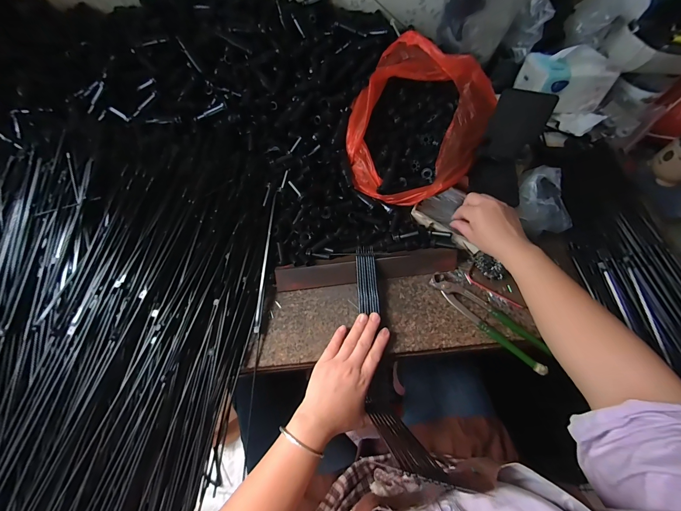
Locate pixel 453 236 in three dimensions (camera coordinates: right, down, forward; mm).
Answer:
(185, -31, 494)

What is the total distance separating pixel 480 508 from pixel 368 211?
38.7cm

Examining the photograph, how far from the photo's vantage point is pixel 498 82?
64.9 centimetres

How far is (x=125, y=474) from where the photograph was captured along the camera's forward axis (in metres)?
0.337

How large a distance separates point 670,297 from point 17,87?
41.36 inches

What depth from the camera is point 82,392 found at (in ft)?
1.153

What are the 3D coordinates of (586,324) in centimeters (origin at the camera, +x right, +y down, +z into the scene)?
(27.5, 7.7, 33.7)

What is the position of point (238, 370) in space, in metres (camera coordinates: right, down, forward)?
(-0.140, 0.157, 0.415)

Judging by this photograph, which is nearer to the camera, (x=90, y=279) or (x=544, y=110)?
(x=90, y=279)

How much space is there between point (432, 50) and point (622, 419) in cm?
50.4

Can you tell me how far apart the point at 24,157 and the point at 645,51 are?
1011mm

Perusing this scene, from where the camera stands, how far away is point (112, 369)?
1.189 feet

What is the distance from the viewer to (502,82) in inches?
25.53

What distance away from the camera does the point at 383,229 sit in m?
0.504

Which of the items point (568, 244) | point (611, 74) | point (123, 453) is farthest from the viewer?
point (611, 74)

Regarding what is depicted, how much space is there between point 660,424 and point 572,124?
0.578 meters

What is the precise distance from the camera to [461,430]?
0.512 meters

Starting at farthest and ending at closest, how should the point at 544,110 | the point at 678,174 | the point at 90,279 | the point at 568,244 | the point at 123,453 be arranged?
the point at 678,174 → the point at 568,244 → the point at 544,110 → the point at 90,279 → the point at 123,453

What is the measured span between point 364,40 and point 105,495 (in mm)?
771

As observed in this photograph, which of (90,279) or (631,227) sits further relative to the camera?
(631,227)

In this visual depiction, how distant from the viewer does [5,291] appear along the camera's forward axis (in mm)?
374

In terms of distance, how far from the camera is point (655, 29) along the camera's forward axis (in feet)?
1.876

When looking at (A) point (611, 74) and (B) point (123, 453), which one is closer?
(B) point (123, 453)
